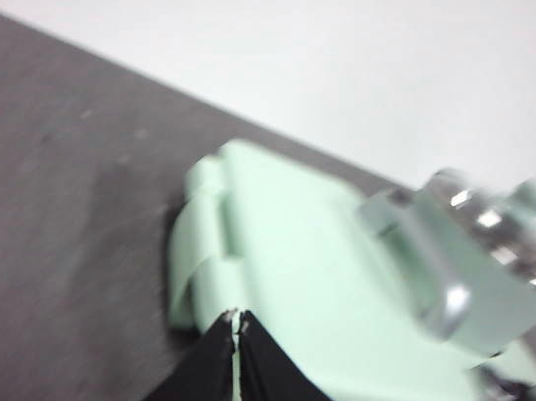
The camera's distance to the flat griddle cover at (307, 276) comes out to 301 millimeters.
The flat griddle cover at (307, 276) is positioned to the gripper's right.
